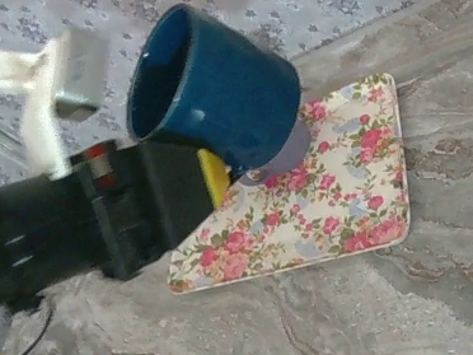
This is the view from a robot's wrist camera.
Moving the floral tray near (340,205) away from the photo's centre by pushing: which side is the pusher on, left or right?
left
Scanning this image right to left, as in Arabic, would you reach the floral tray near (340,205) after or before the centre?
before
